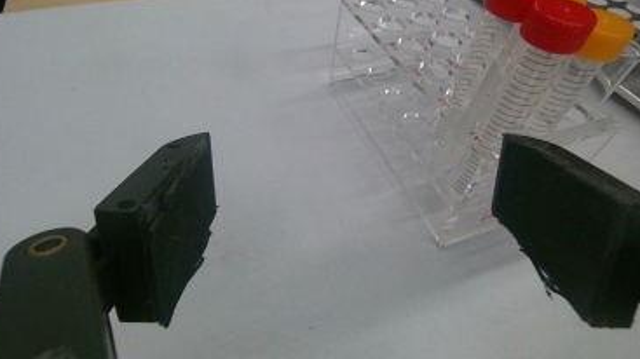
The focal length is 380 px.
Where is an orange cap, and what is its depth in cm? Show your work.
Pixel: (612, 33)
Edges: (598, 62), (616, 14)
Size in the image = sqrt((616 - 598)**2 + (62 - 14)**2) = 51 px
Real size ~ 1.9 cm
Depth = focal length * real size / size in the image = 380 * 1.9 / 51 = 14.2 cm
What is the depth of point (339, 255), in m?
0.198
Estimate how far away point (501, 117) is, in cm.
15.5
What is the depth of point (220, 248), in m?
0.196
